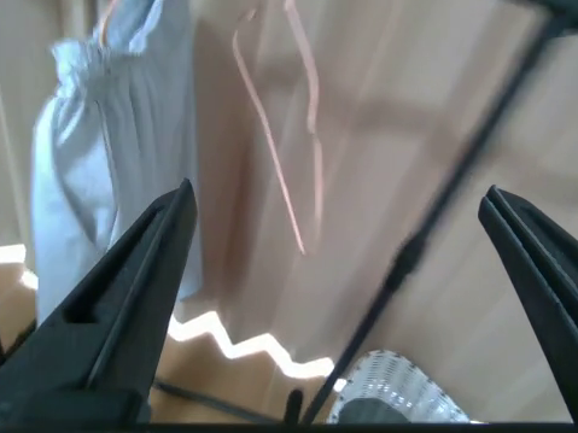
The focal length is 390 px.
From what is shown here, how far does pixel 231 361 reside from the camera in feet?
3.660

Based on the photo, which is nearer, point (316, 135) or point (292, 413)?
point (316, 135)

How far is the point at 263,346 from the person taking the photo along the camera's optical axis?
3.854 ft

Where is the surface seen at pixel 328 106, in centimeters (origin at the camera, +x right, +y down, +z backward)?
(6.9, -18.7, -66.6)

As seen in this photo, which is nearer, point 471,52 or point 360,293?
point 471,52

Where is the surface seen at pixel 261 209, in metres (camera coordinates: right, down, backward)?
(-0.057, -0.015, -0.850)

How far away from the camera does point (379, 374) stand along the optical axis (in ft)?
2.501

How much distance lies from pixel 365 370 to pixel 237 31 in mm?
655

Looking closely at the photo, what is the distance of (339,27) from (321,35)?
30 millimetres

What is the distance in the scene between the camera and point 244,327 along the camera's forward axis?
117.2 centimetres

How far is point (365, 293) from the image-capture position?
3.205 feet

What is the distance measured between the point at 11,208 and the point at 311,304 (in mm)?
762

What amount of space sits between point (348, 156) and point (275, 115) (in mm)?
152

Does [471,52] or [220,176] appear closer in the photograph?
[471,52]

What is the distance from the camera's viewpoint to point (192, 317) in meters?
1.148

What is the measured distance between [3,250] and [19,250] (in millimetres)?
53

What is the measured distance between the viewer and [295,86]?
0.652 meters

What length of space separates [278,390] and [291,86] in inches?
32.63

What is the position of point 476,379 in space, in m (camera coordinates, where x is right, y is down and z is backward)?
(0.551, 0.479, -1.115)

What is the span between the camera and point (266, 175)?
0.787 meters

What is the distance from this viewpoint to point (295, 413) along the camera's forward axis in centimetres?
104.1
